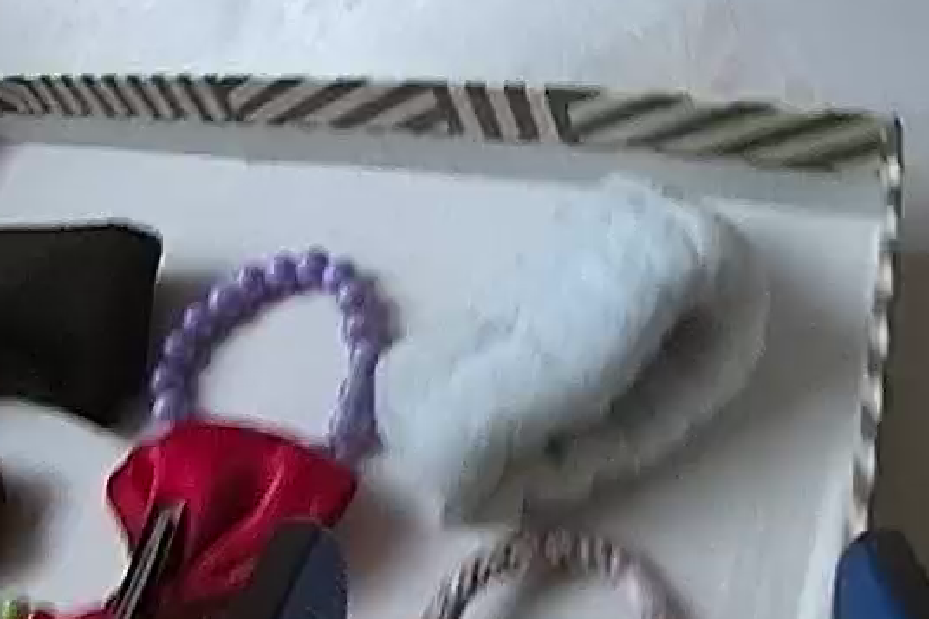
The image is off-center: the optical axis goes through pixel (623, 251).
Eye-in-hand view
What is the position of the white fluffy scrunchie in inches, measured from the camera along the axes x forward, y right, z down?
(8.0, 0.4, 0.3)
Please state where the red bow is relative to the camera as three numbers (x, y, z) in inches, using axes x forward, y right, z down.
(9.0, -3.0, 1.9)
